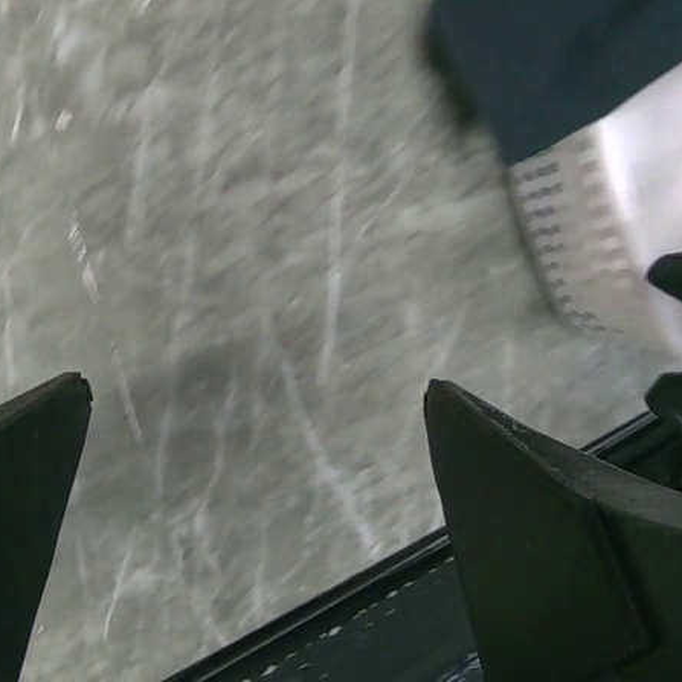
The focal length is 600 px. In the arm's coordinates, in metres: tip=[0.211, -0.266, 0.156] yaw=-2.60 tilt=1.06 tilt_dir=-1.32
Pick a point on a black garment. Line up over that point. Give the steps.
Black garment: at (551, 34)
Spot straight below the gripper: (133, 385)
Gap right in the picture ~ 0.162 m
Gap up in the picture ~ 0.161 m
Picture right, in the arm's axes = (cos(yaw), sin(yaw)) = (cos(-2.60), sin(-2.60)) = (-0.857, -0.516)
Picture up, in the arm's axes = (-sin(yaw), cos(yaw)) = (0.516, -0.857)
Move = gap right * picture right + gap up * picture up = 0.162 * (-0.857, -0.516) + 0.161 * (0.516, -0.857) = (-0.056, -0.222) m
Goal = tip + move = (0.211, -0.266) + (-0.056, -0.222) = (0.155, -0.488) m
Distance to move = sqrt((-0.056)**2 + (-0.222)**2) = 0.229 m
Lined up before moving (within 0.02 m)? 0.229 >= 0.02, so no
